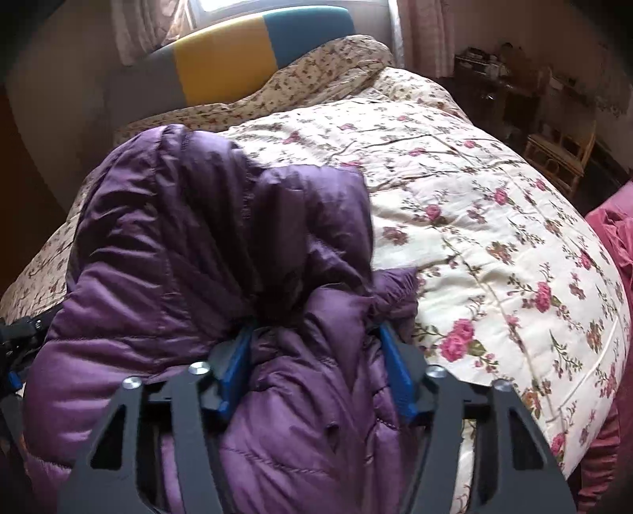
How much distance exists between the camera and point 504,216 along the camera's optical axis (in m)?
0.180

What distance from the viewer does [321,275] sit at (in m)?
0.111

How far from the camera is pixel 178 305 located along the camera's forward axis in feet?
0.325

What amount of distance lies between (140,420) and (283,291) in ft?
0.272

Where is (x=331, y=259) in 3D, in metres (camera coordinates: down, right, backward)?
(-0.002, 0.007, -0.111)

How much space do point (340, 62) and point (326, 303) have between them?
3.389ft

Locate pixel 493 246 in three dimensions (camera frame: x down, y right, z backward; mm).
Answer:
(-15, 147, -162)

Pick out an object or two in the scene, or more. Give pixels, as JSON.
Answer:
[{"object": "cluttered desk", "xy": [554, 150]}, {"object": "pink blanket", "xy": [618, 232]}, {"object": "headboard", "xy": [237, 59]}]

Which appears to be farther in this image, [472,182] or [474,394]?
[472,182]

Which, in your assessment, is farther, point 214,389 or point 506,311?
point 506,311

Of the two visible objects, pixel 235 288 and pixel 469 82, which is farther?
pixel 469 82

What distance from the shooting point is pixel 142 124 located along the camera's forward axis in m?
0.667

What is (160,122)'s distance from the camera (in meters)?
0.684

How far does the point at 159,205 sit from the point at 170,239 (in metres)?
0.019

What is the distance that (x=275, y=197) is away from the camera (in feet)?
0.347

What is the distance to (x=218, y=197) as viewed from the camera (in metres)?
0.104

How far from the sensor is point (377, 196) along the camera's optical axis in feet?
0.701

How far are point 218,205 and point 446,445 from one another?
0.410 feet
